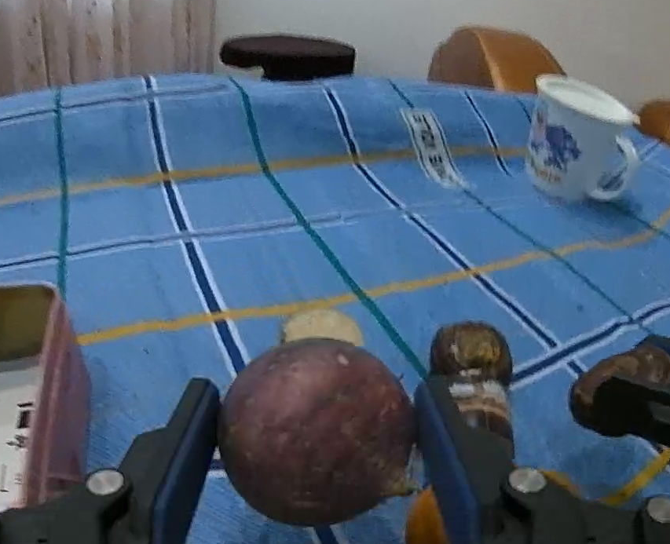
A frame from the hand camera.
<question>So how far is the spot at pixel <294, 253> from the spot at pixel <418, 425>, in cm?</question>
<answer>~18.4 cm</answer>
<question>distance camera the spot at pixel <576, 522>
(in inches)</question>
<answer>~2.6 in</answer>
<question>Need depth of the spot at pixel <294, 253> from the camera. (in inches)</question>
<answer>~11.1 in</answer>
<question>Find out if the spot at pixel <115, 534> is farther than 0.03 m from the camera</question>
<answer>yes</answer>
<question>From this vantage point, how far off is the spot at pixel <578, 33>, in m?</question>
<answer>~2.084 m</answer>
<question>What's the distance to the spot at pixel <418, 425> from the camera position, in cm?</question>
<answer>~11.0 cm</answer>
